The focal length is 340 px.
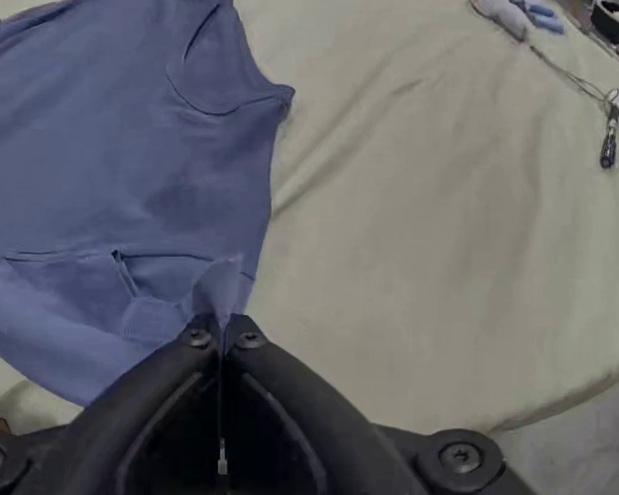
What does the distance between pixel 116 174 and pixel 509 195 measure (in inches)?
10.29

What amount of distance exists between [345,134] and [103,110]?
7.46 inches

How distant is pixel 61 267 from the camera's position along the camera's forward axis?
0.467 feet

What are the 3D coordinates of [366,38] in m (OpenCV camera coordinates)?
(0.068, -0.202, 0.302)

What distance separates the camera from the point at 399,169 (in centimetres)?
21.4

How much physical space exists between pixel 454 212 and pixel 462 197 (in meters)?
0.01

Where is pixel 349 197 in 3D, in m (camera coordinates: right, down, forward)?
(0.024, -0.028, 0.200)

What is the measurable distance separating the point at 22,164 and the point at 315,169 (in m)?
0.21

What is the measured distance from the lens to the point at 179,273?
0.16 m

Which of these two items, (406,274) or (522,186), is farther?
(522,186)

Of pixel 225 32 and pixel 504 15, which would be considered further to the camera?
pixel 504 15

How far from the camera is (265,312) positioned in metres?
0.16

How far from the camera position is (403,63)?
280 millimetres

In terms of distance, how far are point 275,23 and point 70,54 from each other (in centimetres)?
23.2

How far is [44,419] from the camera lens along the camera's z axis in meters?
0.12

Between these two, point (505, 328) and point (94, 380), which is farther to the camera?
point (505, 328)

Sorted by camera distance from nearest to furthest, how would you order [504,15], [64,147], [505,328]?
1. [505,328]
2. [64,147]
3. [504,15]

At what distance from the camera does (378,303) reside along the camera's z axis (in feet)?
0.56

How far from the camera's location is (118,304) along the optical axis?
5.18 inches

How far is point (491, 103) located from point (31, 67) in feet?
1.53

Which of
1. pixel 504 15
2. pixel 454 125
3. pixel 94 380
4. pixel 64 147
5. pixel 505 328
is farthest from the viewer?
pixel 504 15

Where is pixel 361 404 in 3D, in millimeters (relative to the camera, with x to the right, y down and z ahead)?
(25, 69, 145)

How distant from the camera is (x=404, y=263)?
0.596ft
